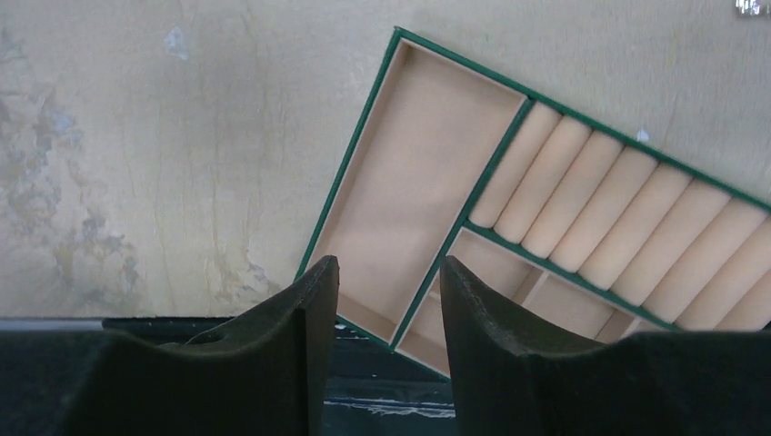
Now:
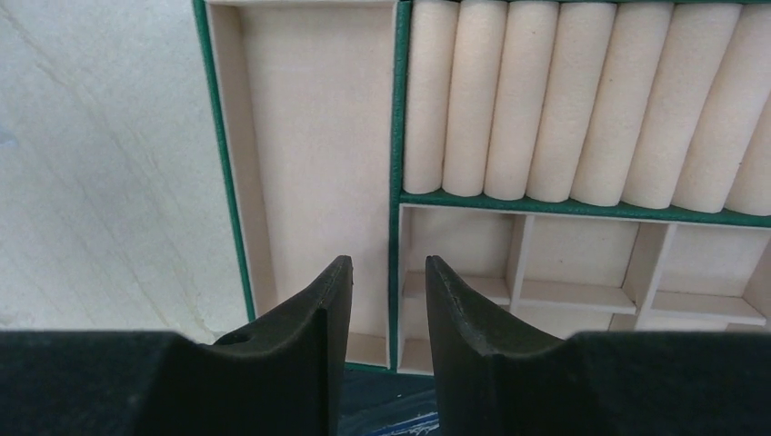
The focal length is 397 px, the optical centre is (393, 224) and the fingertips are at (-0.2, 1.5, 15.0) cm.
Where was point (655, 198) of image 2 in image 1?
[632, 296]
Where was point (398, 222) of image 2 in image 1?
[454, 239]
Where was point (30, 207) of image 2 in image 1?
[165, 106]
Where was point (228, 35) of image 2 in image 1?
[398, 64]
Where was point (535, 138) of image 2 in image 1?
[573, 221]
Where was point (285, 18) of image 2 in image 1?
[440, 69]
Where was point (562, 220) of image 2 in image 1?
[565, 285]
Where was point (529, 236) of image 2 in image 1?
[538, 287]
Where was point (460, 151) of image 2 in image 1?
[519, 208]
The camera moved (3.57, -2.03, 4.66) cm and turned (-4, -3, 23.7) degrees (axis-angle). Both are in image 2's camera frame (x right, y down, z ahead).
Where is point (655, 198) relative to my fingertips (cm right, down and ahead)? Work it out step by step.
Match in image 1: (632, 296)
Lens distortion: small
Without the rotation = (632, 296) rotated by (4, 3, -23.7) degrees = (664, 161)
Parallax in y = 161 - 198 = -37 px
Pixels from centre = 161 - 224 = -63 px
Depth = (focal length * move down - pixels from centre * move ahead) / parallax = (397 * (-2.03) - (-63) * 4.66) / (-37) = (-805.91 - (-293.58)) / (-37) = -512.33 / (-37) = 13.8 cm
Right of the camera = (x - centre x) * depth / focal length = (655 - 393) * 13.8 / 397 = 9.1 cm
Down from the camera = (y - centre y) * depth / focal length = (198 - 224) * 13.8 / 397 = -0.9 cm
Offset = (right, down, depth) - fingertips = (9.1, -0.9, 13.8) - (-0.2, 1.5, 15.0) = (9.3, -2.4, -1.2) cm
Between the fingers? no
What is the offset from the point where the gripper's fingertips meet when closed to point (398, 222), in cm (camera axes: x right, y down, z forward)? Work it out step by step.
Match in image 1: (454, 239)
Lens distortion: small
Without the rotation = (454, 239) rotated by (4, 3, -23.7) degrees = (470, 182)
Parallax in x = 470 - 398 = 72 px
Pixels from centre = 470 - 393 = 77 px
Depth = (focal length * move right - pixels from centre * move ahead) / parallax = (397 * 3.57 - 77 * 4.66) / 72 = (1417.29 - 358.82) / 72 = 1058.47 / 72 = 14.7 cm
Right of the camera = (x - centre x) * depth / focal length = (398 - 393) * 14.7 / 397 = 0.2 cm
Down from the camera = (y - centre y) * depth / focal length = (222 - 224) * 14.7 / 397 = -0.1 cm
Offset = (right, down, depth) - fingertips = (0.2, -0.1, 14.7) - (-0.2, 1.5, 15.0) = (0.4, -1.6, -0.3) cm
Between the fingers? maybe
